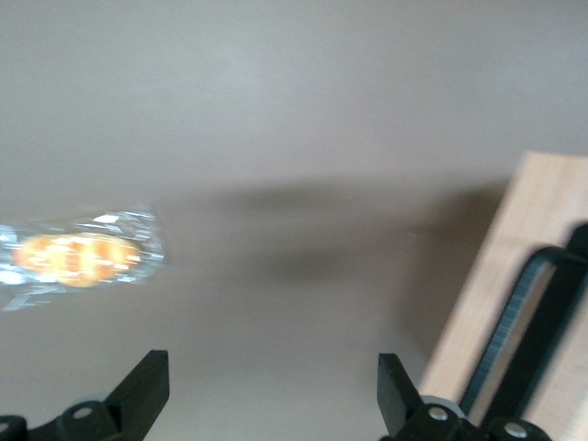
Do you know how far the fingertips are from the pastry at pixel (79, 258)? Round it. From the end effector fingertips to the pastry at pixel (79, 258) it is 33 centimeters.
